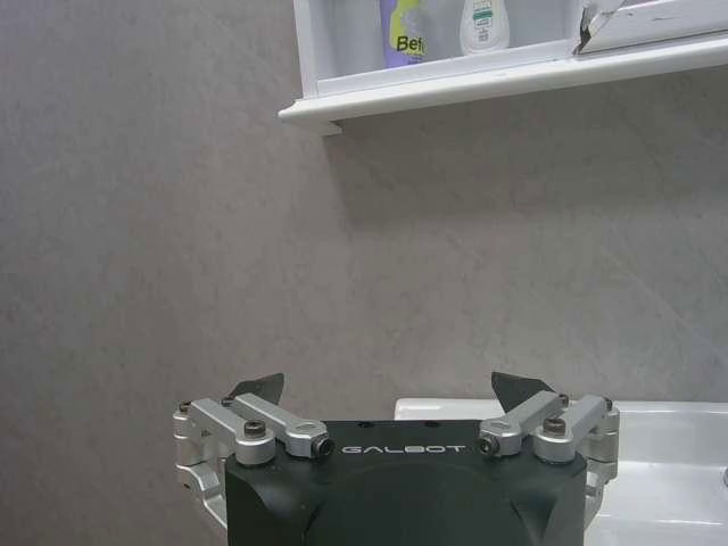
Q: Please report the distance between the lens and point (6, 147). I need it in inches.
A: 28.4 inches
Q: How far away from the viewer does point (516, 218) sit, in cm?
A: 54.4 centimeters
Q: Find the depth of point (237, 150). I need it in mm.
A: 622 millimeters
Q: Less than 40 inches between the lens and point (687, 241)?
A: yes
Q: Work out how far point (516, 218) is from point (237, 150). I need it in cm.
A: 38.9 centimeters
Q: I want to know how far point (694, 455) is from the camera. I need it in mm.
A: 510 millimeters
